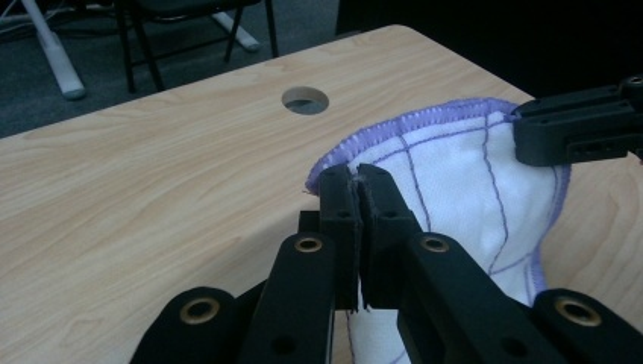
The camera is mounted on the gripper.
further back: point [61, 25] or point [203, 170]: point [61, 25]
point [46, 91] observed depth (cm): 120.4
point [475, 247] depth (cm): 13.5
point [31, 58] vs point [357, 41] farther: point [31, 58]
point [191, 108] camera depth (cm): 31.9
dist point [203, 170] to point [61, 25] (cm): 180.8
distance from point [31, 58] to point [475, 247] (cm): 179.4
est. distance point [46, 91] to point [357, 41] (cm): 131.3
